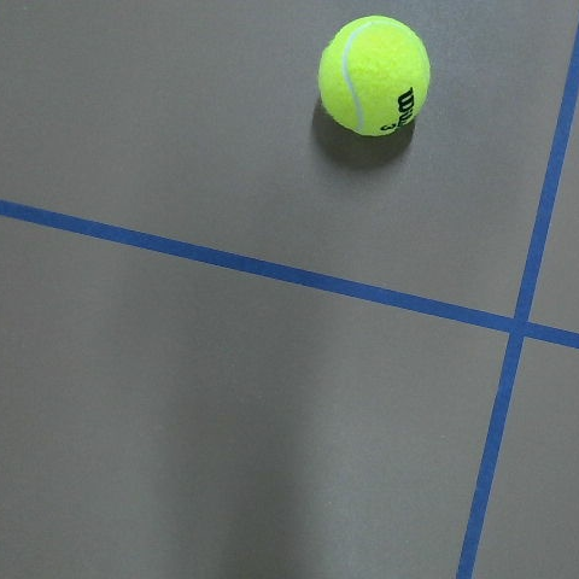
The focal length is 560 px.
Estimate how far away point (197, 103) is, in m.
0.374
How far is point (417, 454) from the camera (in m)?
0.368
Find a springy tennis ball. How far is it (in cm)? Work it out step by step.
Pixel: (374, 63)
Edge pixels: (319, 75), (430, 75)
Apparent span = 430 - 319 = 111 px
Real span: about 6.5 cm
Depth = focal length * real span / apparent span = 560 * 6.5 / 111 = 32.8 cm
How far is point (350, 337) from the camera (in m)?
0.370
